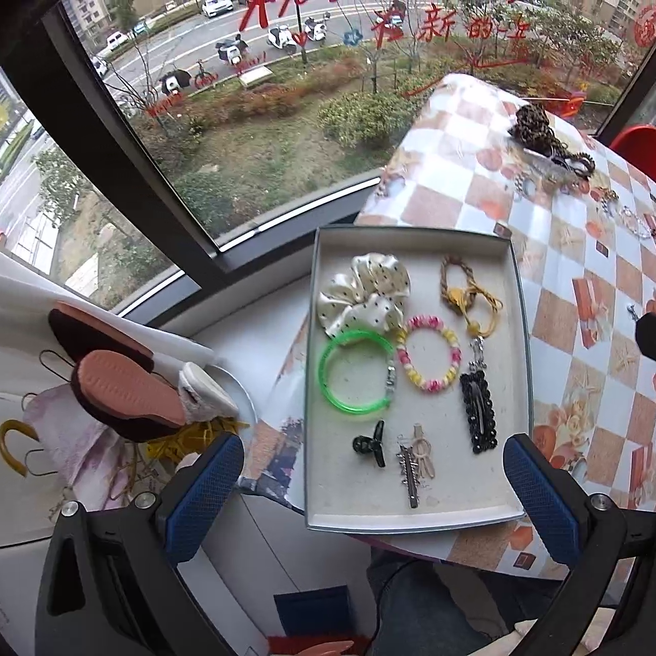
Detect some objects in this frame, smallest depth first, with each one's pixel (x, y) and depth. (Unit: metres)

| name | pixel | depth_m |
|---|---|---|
| black claw clip | [364, 444] | 0.274 |
| shallow white box | [352, 483] | 0.276 |
| silver hair clip | [409, 467] | 0.278 |
| green bracelet | [345, 338] | 0.287 |
| pink yellow beaded bracelet | [431, 322] | 0.306 |
| silver hair clip | [476, 343] | 0.309 |

